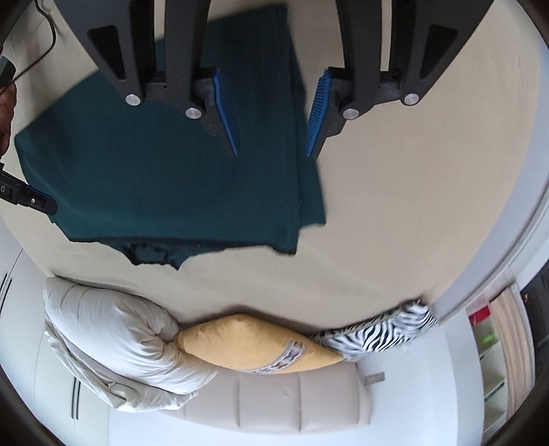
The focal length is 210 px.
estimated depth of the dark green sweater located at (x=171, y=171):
192 millimeters.
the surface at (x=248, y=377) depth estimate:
1127 millimeters.
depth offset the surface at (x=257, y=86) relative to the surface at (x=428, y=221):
-91 millimeters.
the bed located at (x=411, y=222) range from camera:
236 millimeters.
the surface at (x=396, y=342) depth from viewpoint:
434 millimeters.
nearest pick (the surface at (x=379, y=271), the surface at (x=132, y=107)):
The surface at (x=132, y=107).
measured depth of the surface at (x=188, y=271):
322 millimeters.
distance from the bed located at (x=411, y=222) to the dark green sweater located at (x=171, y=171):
295 millimeters.
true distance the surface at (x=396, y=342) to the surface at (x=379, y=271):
345 millimeters.
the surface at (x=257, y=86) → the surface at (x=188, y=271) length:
299 millimeters.
